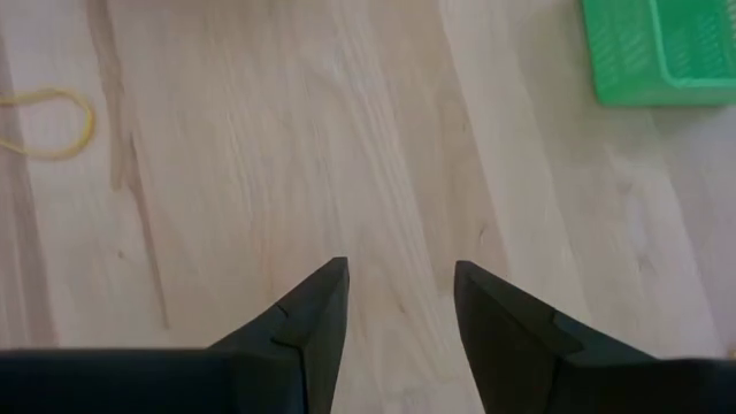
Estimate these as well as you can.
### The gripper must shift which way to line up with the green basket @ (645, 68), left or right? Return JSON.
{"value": "right"}

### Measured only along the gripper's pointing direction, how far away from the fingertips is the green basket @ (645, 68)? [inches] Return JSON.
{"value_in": 5.0}

